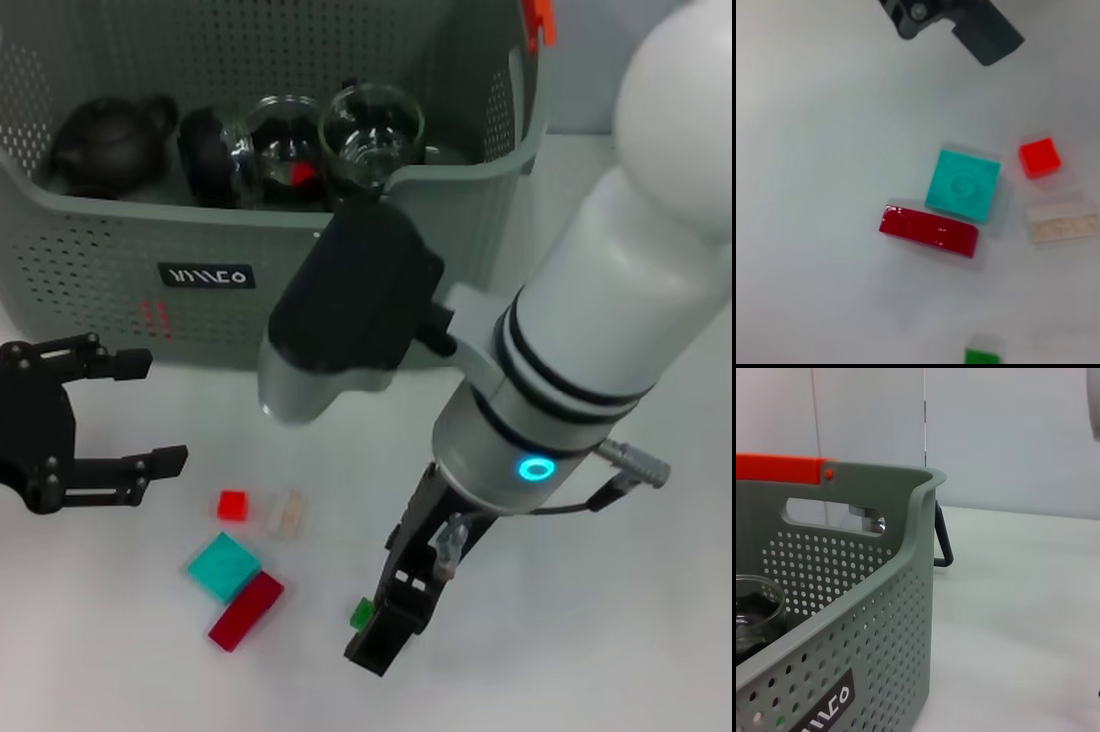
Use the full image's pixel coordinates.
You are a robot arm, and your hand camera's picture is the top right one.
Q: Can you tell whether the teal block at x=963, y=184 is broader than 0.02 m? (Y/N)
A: Y
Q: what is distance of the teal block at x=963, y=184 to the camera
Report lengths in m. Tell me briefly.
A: Looks like 0.239 m.
